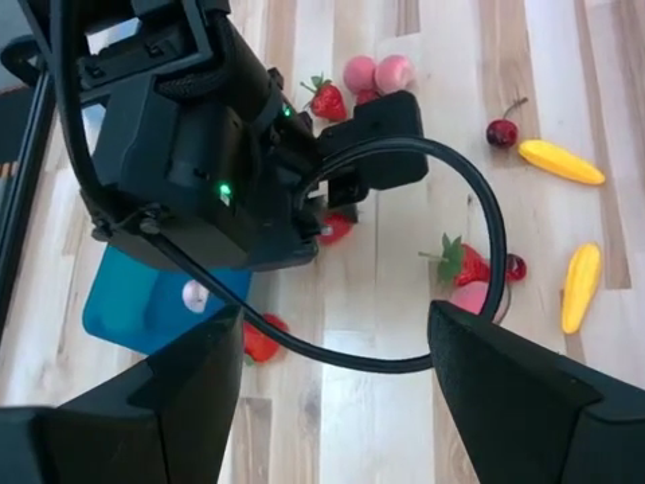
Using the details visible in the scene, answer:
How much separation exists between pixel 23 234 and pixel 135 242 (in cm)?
44.9

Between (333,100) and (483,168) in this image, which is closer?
(483,168)

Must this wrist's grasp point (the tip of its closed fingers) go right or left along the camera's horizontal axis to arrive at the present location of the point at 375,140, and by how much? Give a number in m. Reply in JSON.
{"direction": "right", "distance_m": 0.027}

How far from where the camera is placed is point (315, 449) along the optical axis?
34.4 cm

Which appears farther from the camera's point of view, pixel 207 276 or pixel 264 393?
pixel 264 393

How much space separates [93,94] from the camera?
7.28 inches

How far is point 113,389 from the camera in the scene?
62mm

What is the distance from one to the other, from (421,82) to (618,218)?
0.196 meters

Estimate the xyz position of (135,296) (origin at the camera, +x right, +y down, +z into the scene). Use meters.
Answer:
(-0.194, 0.056, 0.436)

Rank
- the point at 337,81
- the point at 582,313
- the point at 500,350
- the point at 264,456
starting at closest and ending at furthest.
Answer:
the point at 500,350 → the point at 582,313 → the point at 264,456 → the point at 337,81

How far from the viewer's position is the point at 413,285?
0.357 meters

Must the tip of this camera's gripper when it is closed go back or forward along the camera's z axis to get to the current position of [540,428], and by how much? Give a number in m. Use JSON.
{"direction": "back", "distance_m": 0.043}

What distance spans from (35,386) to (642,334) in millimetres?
557

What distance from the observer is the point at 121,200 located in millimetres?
163

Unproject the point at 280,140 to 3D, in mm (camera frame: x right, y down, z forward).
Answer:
(-24, -57, 245)

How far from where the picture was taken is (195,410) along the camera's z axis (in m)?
0.070

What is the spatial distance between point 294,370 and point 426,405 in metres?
0.109

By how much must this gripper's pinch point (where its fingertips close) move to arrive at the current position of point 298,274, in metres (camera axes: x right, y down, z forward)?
(-0.024, 0.010, 0.282)

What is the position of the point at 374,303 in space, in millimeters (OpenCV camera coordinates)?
(42, 51, 363)

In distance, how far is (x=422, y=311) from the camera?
0.349 metres

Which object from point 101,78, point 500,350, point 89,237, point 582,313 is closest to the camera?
point 500,350

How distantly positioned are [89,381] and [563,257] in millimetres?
450

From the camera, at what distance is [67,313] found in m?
0.466

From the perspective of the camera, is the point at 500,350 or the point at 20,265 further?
the point at 20,265

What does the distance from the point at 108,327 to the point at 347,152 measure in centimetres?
29.6

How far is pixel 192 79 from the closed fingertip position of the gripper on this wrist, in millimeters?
122

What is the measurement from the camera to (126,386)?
0.063 meters
